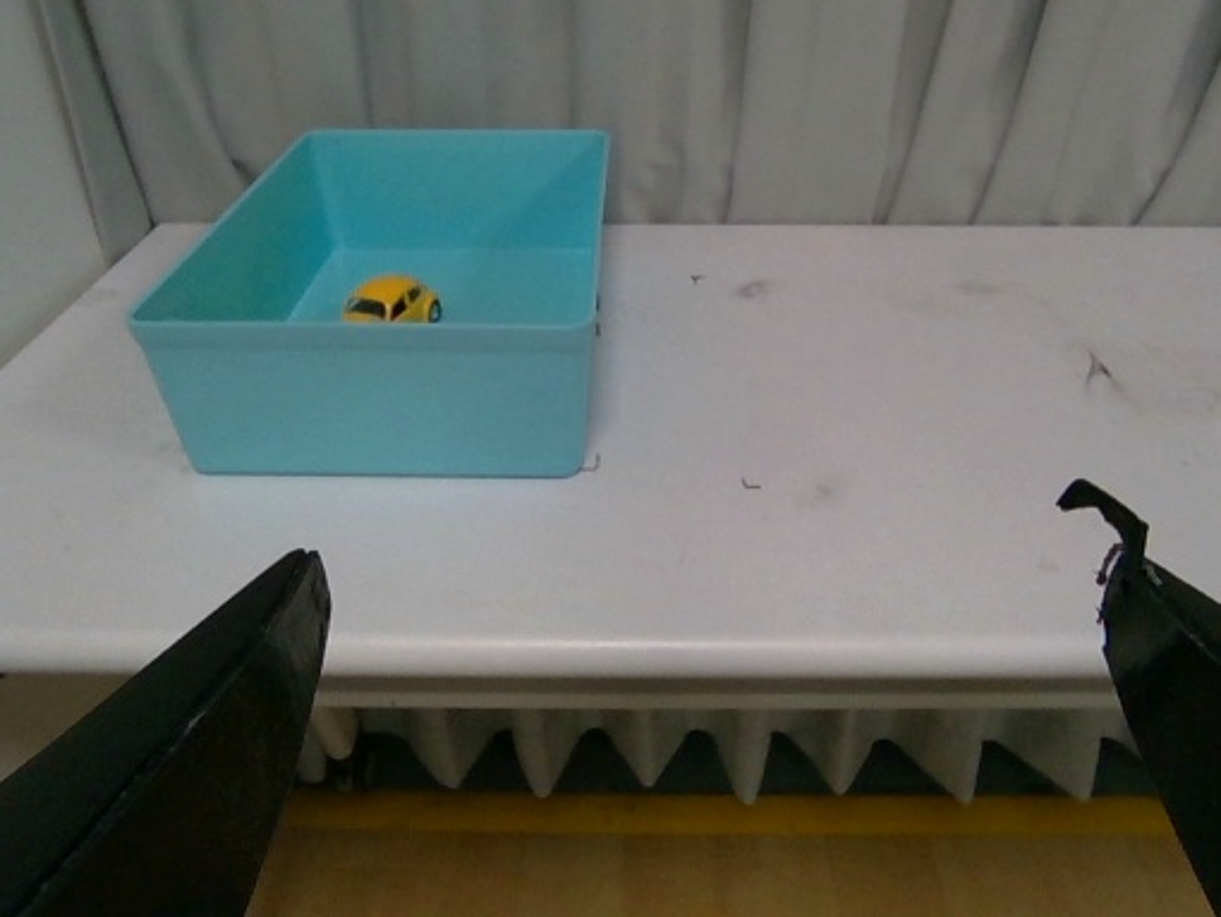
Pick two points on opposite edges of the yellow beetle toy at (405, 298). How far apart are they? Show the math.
Physical size: about 5.7 cm
Endpoints: (350, 298), (439, 298)
Apparent size = 439 - 350 = 89 px
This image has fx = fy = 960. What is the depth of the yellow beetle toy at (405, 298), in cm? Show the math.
Distance = focal length * physical size / apparent size = 960 * 5.7 / 89 = 61.5 cm
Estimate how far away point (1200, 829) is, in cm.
8.6
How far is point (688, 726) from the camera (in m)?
0.876
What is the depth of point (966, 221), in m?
0.763
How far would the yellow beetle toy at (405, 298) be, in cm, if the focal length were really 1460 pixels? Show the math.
Distance = focal length * physical size / apparent size = 1460 * 5.7 / 89 = 93.5 cm
